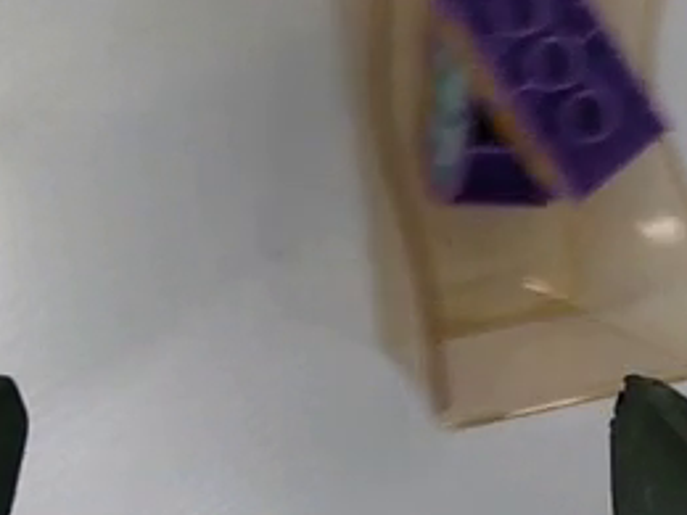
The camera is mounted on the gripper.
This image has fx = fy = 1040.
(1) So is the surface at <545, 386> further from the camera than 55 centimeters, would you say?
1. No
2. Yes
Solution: 1
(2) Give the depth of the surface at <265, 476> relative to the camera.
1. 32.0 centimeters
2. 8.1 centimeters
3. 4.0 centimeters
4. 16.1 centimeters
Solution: 1
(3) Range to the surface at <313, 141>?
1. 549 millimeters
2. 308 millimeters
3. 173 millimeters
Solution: 2
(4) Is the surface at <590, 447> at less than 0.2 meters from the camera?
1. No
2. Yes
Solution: 1
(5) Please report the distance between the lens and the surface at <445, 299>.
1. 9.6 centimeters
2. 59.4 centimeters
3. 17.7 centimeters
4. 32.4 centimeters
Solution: 4
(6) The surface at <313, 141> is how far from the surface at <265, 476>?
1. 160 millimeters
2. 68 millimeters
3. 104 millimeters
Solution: 3
